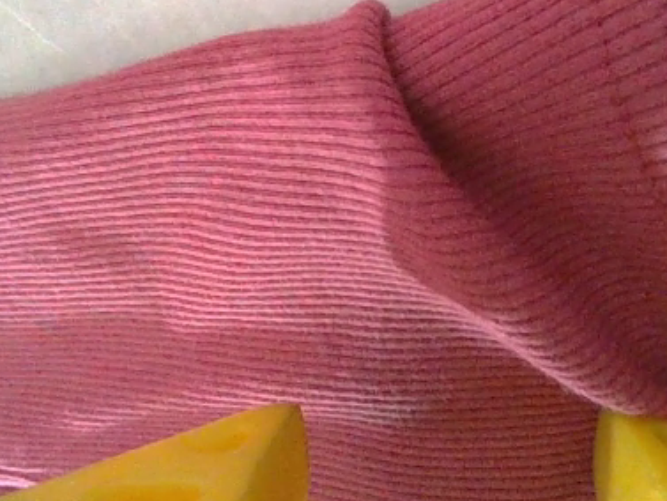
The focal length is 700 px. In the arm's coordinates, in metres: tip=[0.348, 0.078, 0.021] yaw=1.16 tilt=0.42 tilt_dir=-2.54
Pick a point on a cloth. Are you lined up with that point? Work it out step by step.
Cloth: at (549, 195)
Going straight down, the gripper lands at: (455, 429)
Gap right in the image ≈ 0.013 m
Gap up in the image ≈ 0.036 m
Image right, in the arm's axes = (cos(yaw), sin(yaw)) = (cos(1.16), sin(1.16)) = (0.399, 0.917)
Image up, in the arm's axes = (-sin(yaw), cos(yaw)) = (-0.917, 0.399)
Move = gap right × image right + gap up × image up = 0.013 × (0.399, 0.917) + 0.036 × (-0.917, 0.399) = (-0.028, 0.026) m
Target = tip + move = (0.348, 0.078) + (-0.028, 0.026) = (0.320, 0.104) m
Length of the move = √((-0.028)² + 0.026²) = 0.038 m
Lined up (within 0.02 m)? 0.038 ≥ 0.02, so no
